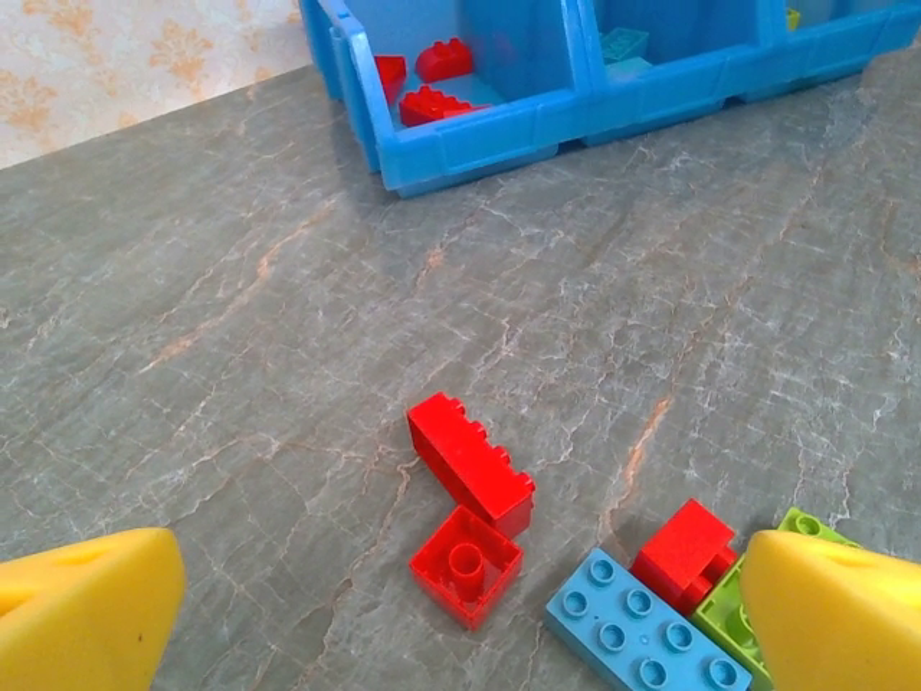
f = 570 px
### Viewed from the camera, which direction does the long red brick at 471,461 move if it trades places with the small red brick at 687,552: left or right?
right

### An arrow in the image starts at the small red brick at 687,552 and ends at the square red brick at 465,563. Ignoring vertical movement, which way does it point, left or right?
left

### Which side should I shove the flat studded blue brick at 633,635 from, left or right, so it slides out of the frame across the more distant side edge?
right

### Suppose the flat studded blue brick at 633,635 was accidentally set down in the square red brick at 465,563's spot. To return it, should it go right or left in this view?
right

